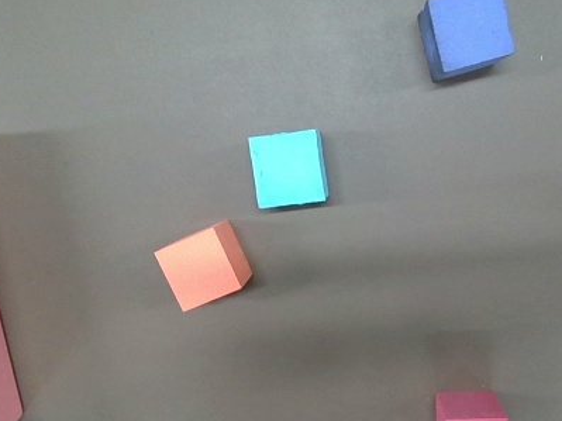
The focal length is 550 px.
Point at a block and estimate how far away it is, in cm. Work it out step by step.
Pixel: (206, 266)
Edges: (169, 283), (241, 250)
Span in pixels = sqrt((241 - 169)^2 + (283 - 250)^2) = 79 px
Physical span: about 7.2 cm
Depth = focal length * physical span / span in pixels = 550 * 7.2 / 79 = 50.1 cm
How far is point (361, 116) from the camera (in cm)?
50.5
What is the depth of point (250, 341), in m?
0.561
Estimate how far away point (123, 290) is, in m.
0.554
